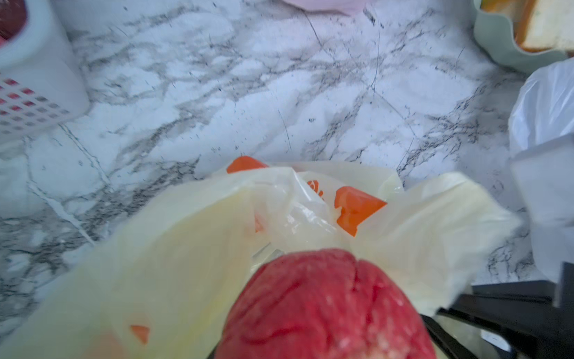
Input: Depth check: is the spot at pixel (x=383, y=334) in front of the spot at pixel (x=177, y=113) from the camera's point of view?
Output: yep
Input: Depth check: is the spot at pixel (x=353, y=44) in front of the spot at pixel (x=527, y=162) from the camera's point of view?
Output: nope
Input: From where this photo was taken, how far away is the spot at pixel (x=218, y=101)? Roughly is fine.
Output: approximately 30 cm
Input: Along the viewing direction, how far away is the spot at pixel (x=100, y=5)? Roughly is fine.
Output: approximately 34 cm
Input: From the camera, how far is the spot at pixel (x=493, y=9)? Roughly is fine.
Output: approximately 31 cm
